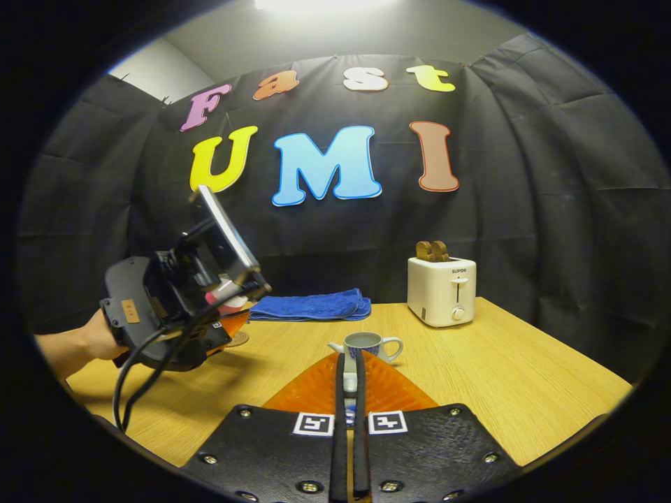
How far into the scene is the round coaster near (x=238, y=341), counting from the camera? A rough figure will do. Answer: 0.42 m.
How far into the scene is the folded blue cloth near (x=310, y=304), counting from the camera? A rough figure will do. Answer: 0.62 m.
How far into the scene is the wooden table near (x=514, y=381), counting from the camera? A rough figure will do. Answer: 0.18 m.
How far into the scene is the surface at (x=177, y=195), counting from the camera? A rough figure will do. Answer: 0.75 m.
